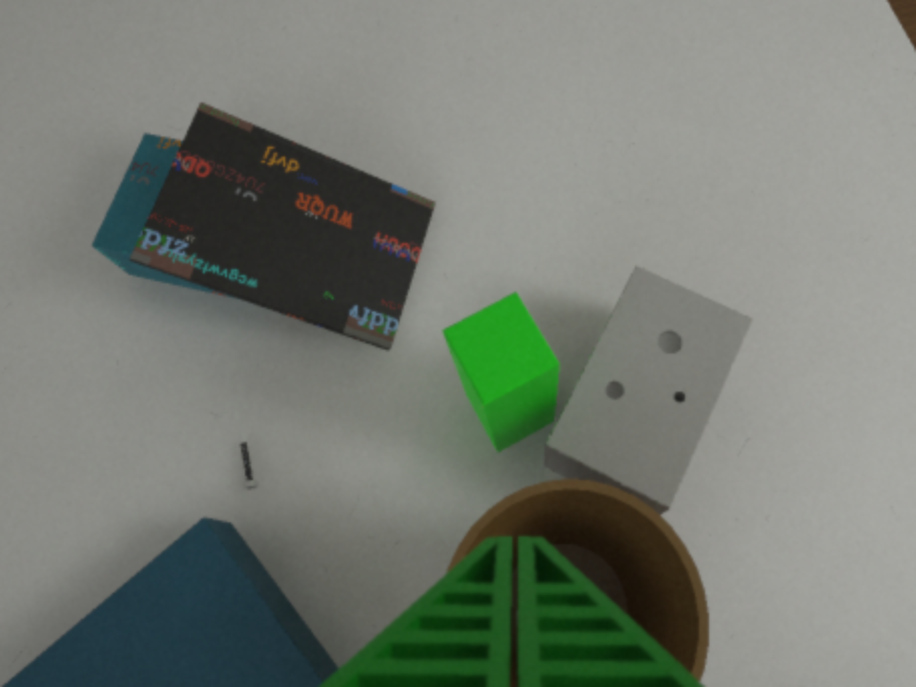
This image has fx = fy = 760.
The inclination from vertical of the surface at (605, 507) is 8 deg.
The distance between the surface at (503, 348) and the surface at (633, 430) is 6.2 cm.
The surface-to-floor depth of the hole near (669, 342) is 0.3 cm.
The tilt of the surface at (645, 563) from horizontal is 82 deg.
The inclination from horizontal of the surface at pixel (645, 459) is 0 deg.
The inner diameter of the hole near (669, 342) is 0.9 cm.
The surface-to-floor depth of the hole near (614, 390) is 0.4 cm.
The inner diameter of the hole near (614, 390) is 0.7 cm.
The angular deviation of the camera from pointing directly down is 18 deg.
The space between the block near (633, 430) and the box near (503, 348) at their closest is 0.5 cm.
